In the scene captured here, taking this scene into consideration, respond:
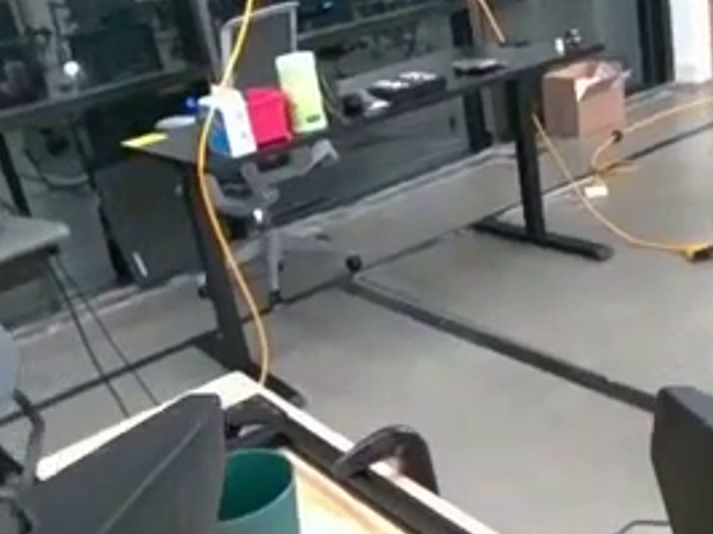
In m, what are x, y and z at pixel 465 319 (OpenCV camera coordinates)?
(0.381, 0.181, 2.995)

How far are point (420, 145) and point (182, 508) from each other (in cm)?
469.9

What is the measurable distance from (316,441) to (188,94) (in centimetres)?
356.2

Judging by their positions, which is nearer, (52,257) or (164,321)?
(52,257)

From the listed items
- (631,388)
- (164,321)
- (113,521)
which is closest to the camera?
(113,521)

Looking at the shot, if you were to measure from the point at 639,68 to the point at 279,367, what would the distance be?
12.070 ft

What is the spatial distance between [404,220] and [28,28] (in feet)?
6.154

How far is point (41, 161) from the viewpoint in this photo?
3.843m

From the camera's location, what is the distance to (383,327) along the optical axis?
3061 millimetres

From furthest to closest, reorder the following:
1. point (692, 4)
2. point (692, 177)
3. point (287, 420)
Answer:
1. point (692, 4)
2. point (692, 177)
3. point (287, 420)

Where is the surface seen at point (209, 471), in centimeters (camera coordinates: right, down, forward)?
(-1.7, 2.3, 9.9)

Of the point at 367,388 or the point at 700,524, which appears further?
the point at 367,388

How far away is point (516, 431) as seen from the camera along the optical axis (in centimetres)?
230.9

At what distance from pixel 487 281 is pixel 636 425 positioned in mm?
1128

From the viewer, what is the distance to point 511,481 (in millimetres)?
2101

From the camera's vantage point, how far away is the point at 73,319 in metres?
3.642

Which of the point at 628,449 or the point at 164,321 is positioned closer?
the point at 628,449

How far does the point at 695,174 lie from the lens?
12.858 ft

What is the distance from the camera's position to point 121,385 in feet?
9.790

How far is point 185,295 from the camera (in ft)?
12.122

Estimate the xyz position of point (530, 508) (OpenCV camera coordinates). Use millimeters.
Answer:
(403, 559, 1991)

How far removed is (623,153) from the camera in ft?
14.493
